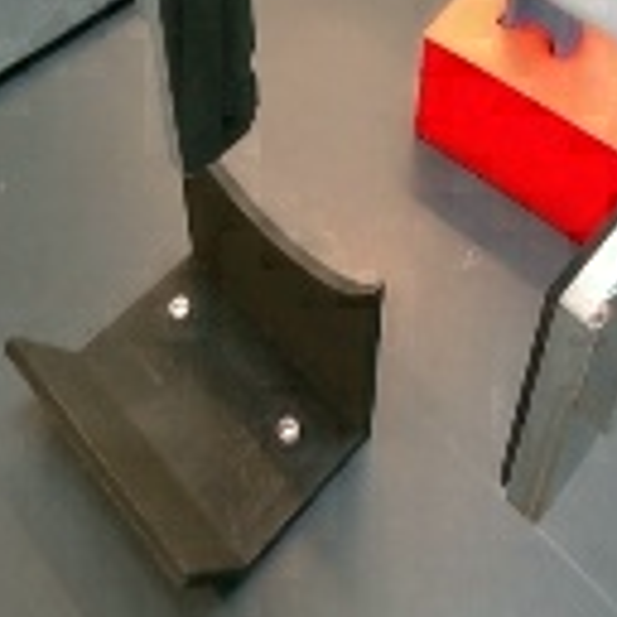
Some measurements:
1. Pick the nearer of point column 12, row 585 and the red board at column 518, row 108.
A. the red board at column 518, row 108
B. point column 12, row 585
B
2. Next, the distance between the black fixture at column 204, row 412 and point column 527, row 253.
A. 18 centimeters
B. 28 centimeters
A
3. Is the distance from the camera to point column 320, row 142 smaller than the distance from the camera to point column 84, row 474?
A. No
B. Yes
A
